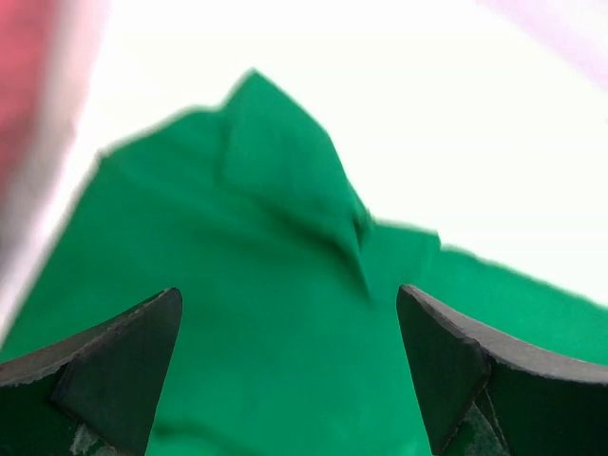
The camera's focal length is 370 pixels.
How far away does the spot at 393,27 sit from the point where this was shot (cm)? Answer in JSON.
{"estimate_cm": 24.3}

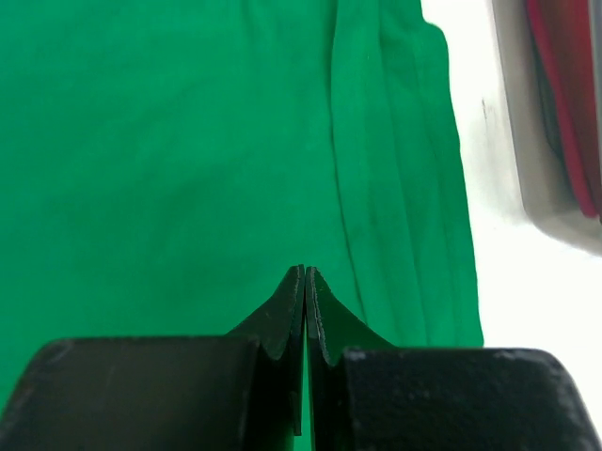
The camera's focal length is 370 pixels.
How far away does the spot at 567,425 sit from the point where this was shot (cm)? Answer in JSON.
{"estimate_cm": 2.9}

